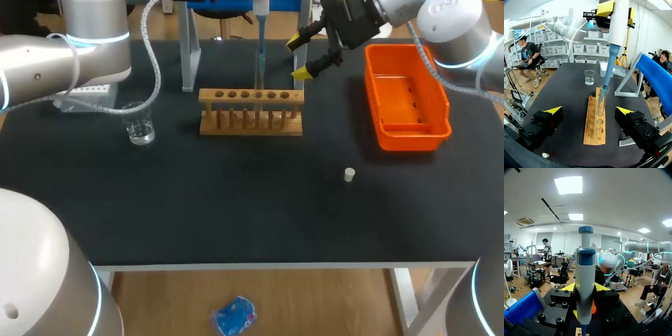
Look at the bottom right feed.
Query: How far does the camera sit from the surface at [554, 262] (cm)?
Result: The surface at [554, 262] lies at roughly 452.7 centimeters from the camera.
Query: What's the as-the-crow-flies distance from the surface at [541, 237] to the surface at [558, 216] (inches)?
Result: Measured point to point, the surface at [541, 237] and the surface at [558, 216] are 129.7 inches apart.
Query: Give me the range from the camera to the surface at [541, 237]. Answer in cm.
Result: The camera is separated from the surface at [541, 237] by 505.3 centimeters.
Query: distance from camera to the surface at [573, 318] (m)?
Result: The distance between the lens and the surface at [573, 318] is 0.307 meters.
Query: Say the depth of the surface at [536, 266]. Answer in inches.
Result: The surface at [536, 266] appears at a camera distance of 57.8 inches.
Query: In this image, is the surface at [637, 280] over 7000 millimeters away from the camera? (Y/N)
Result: N.
